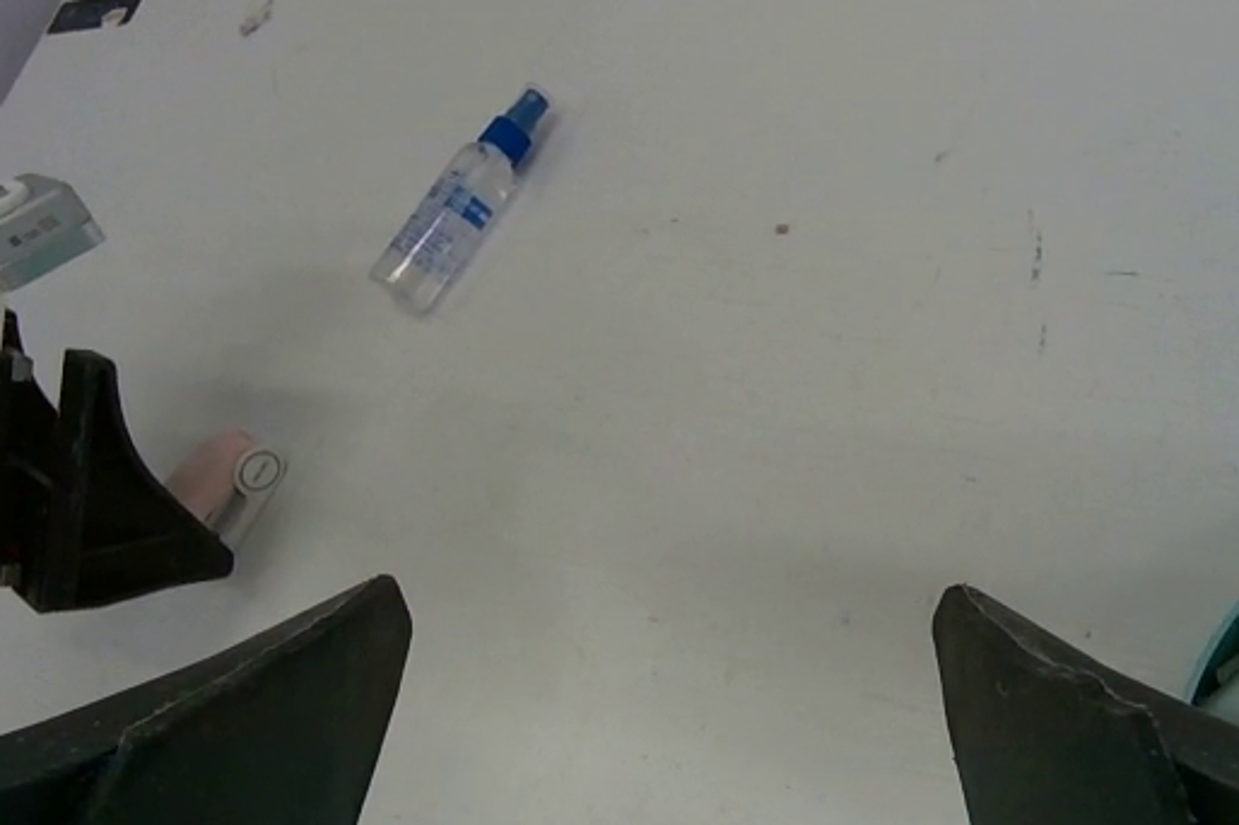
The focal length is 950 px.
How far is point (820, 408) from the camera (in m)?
0.380
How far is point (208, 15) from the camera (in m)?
0.680
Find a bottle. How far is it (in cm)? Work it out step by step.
Location: (449, 225)
Edge pixels: (396, 297), (543, 97)
Size in the image = sqrt((543 - 396)^2 + (297 - 97)^2) = 248 px
True size ≈ 12.8 cm
Distance = focal length * true size / size in the image = 950 * 12.8 / 248 = 49.0 cm
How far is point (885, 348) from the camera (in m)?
0.379
